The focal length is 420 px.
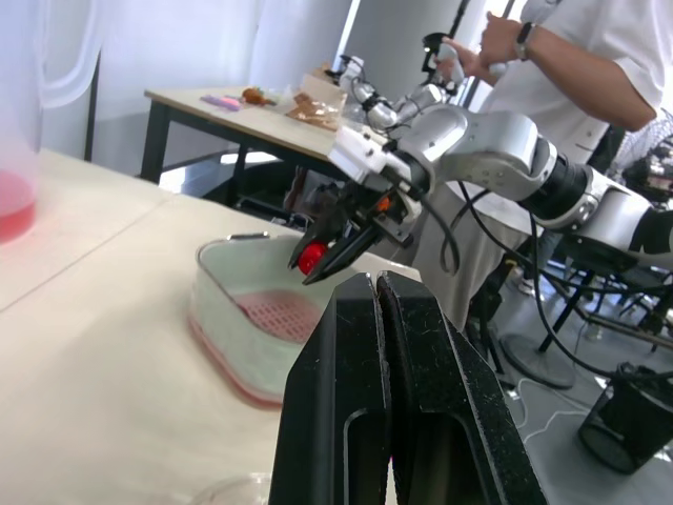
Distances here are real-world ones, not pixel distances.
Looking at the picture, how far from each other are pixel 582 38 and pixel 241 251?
0.820 m

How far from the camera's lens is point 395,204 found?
0.338m

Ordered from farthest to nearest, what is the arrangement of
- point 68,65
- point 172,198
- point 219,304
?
point 172,198 > point 68,65 > point 219,304

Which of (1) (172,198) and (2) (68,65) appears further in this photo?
(1) (172,198)

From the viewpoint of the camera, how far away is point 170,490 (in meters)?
0.234

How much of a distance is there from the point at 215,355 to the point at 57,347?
0.113 meters

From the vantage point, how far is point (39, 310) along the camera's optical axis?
12.94 inches

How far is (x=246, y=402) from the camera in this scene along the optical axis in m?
0.308

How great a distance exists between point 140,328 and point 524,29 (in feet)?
2.656

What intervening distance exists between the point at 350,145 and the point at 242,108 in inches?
44.71

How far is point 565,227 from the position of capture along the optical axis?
37.3cm

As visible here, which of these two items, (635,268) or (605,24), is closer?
(635,268)

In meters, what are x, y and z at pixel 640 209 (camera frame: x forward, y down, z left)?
(0.347, -0.040, -0.254)

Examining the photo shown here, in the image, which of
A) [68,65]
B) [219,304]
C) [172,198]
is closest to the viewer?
[219,304]

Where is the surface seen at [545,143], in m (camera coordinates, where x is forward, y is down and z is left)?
(0.346, -0.096, -0.173)

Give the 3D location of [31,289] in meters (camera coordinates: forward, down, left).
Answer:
(0.348, 0.028, 0.263)

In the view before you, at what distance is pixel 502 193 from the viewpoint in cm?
37.3

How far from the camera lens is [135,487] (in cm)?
23.0

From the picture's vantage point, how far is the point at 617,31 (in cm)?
75.8

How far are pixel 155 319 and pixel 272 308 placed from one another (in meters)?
0.103

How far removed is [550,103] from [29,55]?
899mm

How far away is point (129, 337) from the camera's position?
1.087ft
